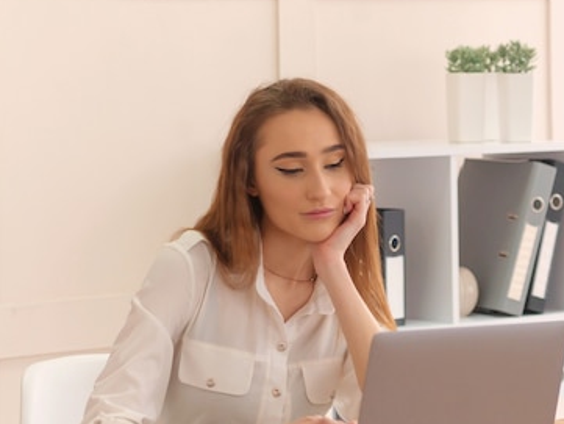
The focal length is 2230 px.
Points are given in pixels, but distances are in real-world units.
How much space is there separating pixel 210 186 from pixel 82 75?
0.47 m

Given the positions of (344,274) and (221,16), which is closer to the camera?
(344,274)

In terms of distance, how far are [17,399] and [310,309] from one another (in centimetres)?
145

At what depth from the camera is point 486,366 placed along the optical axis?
111 inches

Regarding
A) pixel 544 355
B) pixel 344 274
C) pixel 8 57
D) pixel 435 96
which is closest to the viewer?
pixel 544 355

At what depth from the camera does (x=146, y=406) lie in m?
3.50

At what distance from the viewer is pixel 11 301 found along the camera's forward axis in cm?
499

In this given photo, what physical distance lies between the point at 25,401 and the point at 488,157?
2364 millimetres

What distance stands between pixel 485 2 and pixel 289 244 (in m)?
2.30

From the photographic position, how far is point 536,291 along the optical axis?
554 cm

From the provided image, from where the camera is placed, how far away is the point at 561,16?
6065 mm

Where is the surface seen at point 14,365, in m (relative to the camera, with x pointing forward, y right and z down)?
(5.00, -0.60, 0.34)

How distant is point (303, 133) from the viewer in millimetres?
3735

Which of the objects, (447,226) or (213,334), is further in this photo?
(447,226)

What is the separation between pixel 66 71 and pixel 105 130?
0.58 ft

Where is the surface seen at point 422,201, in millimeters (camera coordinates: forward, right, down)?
(5424, 342, -27)

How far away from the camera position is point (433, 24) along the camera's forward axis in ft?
19.1

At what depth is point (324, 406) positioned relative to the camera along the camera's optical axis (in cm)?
376

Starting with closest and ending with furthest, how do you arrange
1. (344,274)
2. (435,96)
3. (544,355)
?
(544,355) < (344,274) < (435,96)

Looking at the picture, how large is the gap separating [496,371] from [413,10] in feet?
9.90

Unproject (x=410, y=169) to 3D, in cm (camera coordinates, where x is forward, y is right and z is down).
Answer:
(547, 31, -10)

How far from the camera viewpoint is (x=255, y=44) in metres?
5.42

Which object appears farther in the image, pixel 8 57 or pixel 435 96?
pixel 435 96
